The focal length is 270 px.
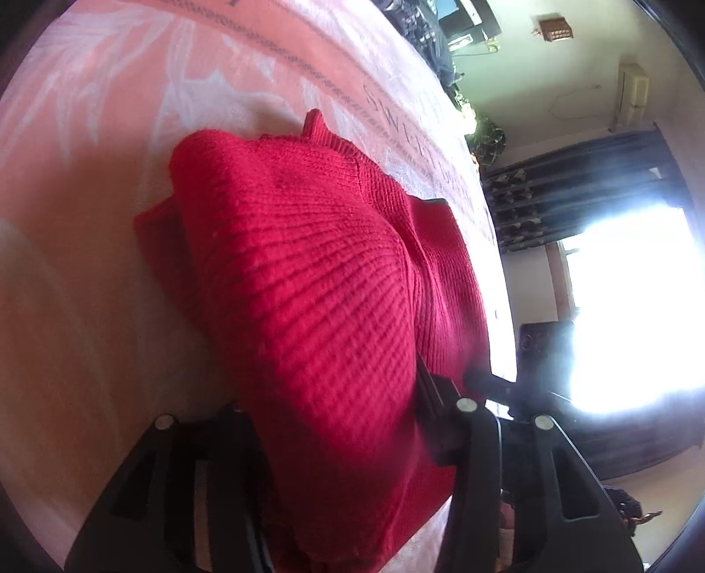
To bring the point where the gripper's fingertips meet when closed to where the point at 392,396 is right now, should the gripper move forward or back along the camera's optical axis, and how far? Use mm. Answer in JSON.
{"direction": "back", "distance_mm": 45}

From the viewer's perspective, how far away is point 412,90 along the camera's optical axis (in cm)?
44.8

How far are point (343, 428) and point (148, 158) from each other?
0.118m

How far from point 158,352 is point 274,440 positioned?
0.049m

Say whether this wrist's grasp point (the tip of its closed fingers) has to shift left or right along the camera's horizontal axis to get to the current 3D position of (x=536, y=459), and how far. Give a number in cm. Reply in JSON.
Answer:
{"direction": "right", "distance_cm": 5.6}

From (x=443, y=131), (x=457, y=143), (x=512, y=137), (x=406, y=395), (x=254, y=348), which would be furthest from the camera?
(x=512, y=137)

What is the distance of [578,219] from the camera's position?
1810 millimetres

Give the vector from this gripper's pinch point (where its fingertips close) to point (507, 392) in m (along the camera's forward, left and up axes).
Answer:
(0.052, -0.124, -0.047)

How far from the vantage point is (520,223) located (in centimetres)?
214.4

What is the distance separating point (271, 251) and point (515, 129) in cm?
290.6

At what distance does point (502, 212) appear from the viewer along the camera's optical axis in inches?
88.94

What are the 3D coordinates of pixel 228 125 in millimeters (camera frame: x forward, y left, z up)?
(105, 61, 81)

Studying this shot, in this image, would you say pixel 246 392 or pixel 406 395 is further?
pixel 406 395

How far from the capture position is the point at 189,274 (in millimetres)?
82

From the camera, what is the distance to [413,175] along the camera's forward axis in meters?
0.297

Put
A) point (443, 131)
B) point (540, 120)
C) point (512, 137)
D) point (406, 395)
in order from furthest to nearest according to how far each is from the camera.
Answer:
point (512, 137) > point (540, 120) > point (443, 131) > point (406, 395)

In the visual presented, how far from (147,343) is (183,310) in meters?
0.018

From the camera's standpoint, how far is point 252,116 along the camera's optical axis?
11.8cm

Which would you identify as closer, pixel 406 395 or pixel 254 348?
pixel 254 348

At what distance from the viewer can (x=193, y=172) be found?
0.207 ft

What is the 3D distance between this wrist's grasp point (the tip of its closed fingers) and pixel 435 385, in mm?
47

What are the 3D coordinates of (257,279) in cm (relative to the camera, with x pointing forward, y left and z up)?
(6.2, 2.3, 0.3)

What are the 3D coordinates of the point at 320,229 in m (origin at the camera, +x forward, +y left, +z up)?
(0.083, 0.010, 0.019)

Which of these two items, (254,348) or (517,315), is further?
(517,315)

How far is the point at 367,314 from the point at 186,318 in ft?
0.207

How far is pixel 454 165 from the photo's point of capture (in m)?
0.535

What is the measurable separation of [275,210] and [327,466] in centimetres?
7.4
